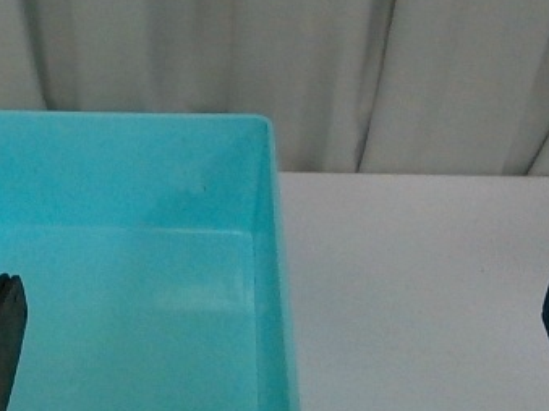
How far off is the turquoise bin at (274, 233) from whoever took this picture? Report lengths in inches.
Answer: 14.0 inches.
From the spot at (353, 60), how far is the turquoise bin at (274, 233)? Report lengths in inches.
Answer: 8.4 inches.
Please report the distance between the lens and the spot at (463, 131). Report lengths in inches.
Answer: 22.3 inches.
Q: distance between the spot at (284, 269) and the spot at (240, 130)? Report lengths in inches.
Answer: 6.2 inches.
